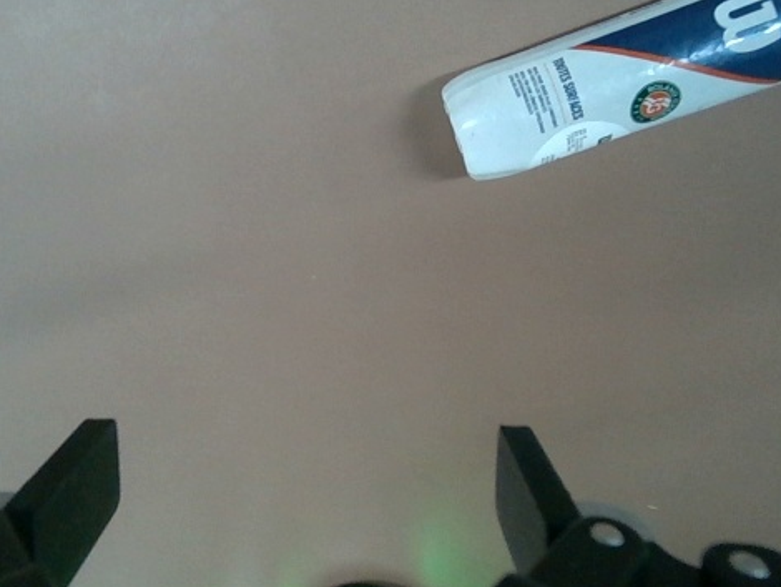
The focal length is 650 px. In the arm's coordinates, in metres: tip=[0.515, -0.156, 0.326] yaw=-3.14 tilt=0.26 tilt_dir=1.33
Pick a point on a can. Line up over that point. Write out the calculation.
Can: at (736, 35)
Where the gripper would land: (362, 151)
Error right in the image ≈ 0.220 m
Error up in the image ≈ 0.085 m
Image right, in the arm's axes = (cos(yaw), sin(yaw)) = (cos(-3.14), sin(-3.14)) = (-1.000, -0.002)
Image up, in the arm's axes = (-sin(yaw), cos(yaw)) = (0.002, -1.000)
Move = error right · image right + error up · image up = 0.220 · (-1.000, -0.002) + 0.085 · (0.002, -1.000) = (-0.220, -0.085) m
Goal = tip + move = (0.515, -0.156) + (-0.220, -0.085) = (0.295, -0.241) m
Distance to move = √((-0.220)² + (-0.085)²) = 0.236 m
Already lined up (within 0.02 m)? 0.236 ≥ 0.02, so no
